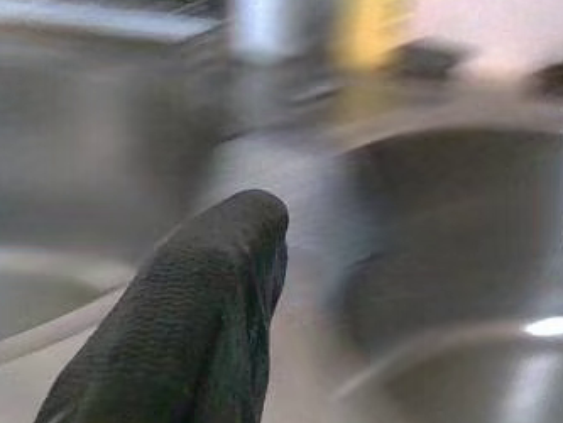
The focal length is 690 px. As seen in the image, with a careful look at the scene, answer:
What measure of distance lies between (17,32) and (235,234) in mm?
469

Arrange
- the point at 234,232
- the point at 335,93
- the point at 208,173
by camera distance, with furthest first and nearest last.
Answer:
the point at 335,93, the point at 208,173, the point at 234,232

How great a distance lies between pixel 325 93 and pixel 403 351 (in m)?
0.173

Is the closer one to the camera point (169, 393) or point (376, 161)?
point (169, 393)

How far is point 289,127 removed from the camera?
391mm

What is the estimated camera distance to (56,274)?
1.677 ft

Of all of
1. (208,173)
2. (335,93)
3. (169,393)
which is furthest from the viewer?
(335,93)

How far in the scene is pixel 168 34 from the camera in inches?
19.24

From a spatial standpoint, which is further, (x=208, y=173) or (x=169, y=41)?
(x=169, y=41)

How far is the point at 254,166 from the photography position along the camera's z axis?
0.331 m

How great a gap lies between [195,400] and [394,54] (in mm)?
471

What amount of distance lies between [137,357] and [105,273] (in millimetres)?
449

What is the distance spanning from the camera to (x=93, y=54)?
0.481m

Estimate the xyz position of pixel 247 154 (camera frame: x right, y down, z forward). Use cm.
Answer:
(-1.6, -2.9, 34.6)

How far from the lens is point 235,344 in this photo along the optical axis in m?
0.073

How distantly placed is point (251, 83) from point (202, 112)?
0.177 feet

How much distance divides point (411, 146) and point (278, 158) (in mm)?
109

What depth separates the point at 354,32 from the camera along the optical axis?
1.604 feet

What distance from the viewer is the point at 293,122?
0.402 metres

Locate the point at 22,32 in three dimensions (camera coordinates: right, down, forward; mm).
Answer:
(-180, -126, 498)

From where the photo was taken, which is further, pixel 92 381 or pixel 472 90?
pixel 472 90

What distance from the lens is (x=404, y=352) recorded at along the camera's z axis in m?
0.436

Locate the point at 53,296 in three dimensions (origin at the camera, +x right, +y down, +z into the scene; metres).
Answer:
(-0.154, 0.057, 0.497)
